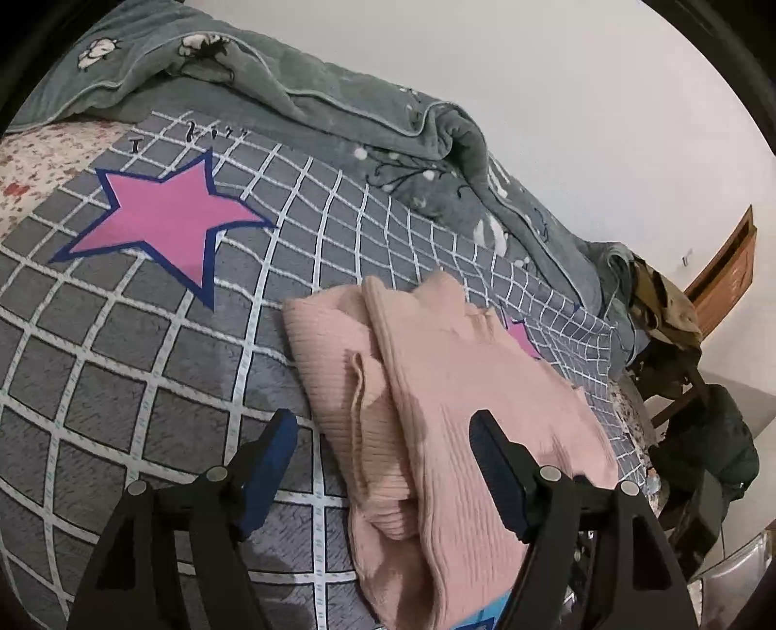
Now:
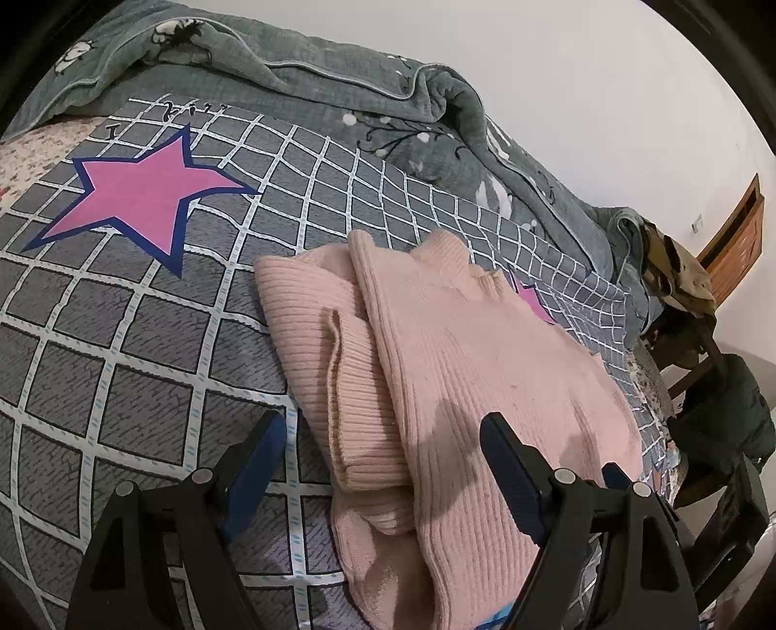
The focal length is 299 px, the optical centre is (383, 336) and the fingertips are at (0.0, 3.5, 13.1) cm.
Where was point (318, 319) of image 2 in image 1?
[341, 359]
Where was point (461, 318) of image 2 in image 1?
[456, 358]
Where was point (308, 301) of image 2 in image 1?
[333, 342]
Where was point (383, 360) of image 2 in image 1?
[394, 396]
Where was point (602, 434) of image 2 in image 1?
[580, 463]
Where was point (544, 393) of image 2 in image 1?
[525, 425]
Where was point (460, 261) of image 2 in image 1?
[457, 302]
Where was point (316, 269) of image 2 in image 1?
[338, 312]
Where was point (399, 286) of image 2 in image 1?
[405, 328]
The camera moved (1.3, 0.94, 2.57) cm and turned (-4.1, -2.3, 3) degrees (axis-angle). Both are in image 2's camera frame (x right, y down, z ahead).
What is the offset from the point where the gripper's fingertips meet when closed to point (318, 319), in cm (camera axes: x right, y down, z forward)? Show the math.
Same point in image 1: (341, 359)
Lens distortion: small
Corrected for the turn = (341, 359) rotated by (4.1, 2.3, -3) degrees = (354, 339)
Disparity in x = 354 - 318 = 36 px
Pixels from centre = 354 - 383 = -29 px
Depth = (focal length × move right - pixels from centre × move ahead) / disparity = (299 × 1.3 - (-29) × 2.57) / 36 = (388.7 - (-74.53)) / 36 = 463.23 / 36 = 12.9 cm
Right of the camera = (x - centre x) × depth / focal length = (318 - 383) × 12.9 / 299 = -2.8 cm
Down from the camera = (y - centre y) × depth / focal length = (319 - 336) × 12.9 / 299 = -0.7 cm
From the fingertips = (right, down, depth) - fingertips = (-2.8, -0.7, 12.9) - (0.0, 3.5, 13.1) = (-2.8, -4.2, -0.2) cm
Between the fingers? no
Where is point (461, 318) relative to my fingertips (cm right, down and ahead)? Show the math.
Same point in image 1: (456, 358)
Lens distortion: too large to triangulate
Depth by eye ≈ 19.0 cm
Right of the camera ≈ 5.1 cm
Down from the camera ≈ -1.2 cm
From the fingertips = (right, down, depth) - fingertips = (5.1, -1.2, 19.0) - (0.0, 3.5, 13.1) = (5.1, -4.7, 5.9) cm
Between the fingers? no
